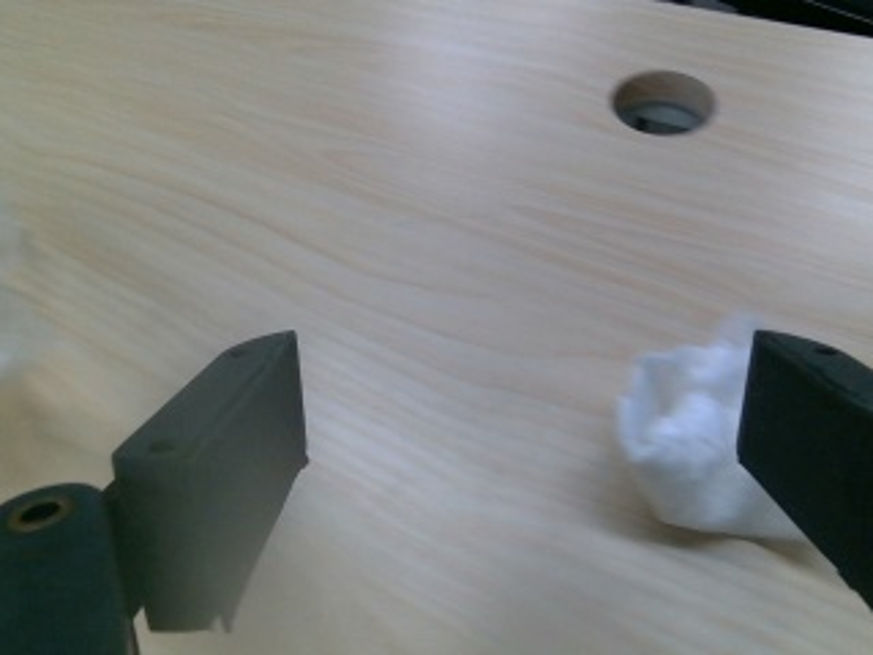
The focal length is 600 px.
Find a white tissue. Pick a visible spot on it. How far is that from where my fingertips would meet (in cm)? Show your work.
Where the fingertips would meet: pixel (515, 361), depth ≈ 11.2 cm
White tissue: pixel (680, 408), depth ≈ 17.5 cm
Ahead = object depth - fingertip depth = 17.5 - 11.2 = 6.3 cm
Right of the fingertips ≈ 5.4 cm
Down from the fingertips ≈ 1.7 cm
Straight-line distance = sqrt(ahead^2 + right^2 + down^2) = sqrt(6.3^2 + 5.4^2 + 1.7^2) = 8.5 cm
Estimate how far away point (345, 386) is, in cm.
21.9
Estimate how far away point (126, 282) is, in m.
0.26
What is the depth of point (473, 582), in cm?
17.8
